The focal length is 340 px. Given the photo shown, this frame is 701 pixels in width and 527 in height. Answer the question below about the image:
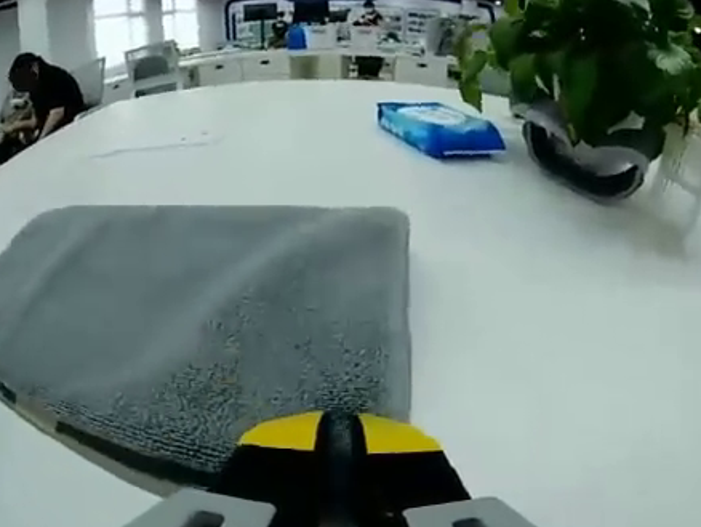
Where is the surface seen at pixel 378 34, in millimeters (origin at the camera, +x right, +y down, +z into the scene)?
(296, -2195, 2703)

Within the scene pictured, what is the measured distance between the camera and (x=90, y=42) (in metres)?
2.659

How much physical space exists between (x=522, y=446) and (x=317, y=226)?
0.503 feet

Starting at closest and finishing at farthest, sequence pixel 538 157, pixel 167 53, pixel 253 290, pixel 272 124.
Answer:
pixel 253 290, pixel 538 157, pixel 272 124, pixel 167 53

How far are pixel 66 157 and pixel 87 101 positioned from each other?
1715 mm

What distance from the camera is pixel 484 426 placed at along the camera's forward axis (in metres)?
0.126

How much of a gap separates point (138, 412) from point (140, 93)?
2904 millimetres

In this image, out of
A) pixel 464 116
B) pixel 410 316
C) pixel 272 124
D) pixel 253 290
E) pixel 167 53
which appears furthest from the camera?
pixel 167 53

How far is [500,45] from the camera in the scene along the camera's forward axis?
33.4 cm

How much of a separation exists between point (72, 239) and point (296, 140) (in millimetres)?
299

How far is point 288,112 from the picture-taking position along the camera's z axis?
54.2 cm

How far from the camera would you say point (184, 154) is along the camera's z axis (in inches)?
15.24

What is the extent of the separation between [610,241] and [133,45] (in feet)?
20.526

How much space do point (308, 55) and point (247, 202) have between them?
107.86 inches

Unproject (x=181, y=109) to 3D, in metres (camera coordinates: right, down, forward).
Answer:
(-0.378, -0.348, 0.637)

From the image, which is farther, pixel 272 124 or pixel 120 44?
pixel 120 44

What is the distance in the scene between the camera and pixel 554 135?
32.5cm

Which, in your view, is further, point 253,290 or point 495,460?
point 253,290

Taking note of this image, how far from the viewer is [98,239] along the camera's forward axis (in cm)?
19.0

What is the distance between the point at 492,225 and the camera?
25.8cm

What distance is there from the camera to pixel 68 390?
0.345 ft

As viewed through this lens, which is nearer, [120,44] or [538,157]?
[538,157]

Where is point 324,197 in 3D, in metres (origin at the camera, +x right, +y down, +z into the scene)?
(-0.022, -0.056, 0.286)
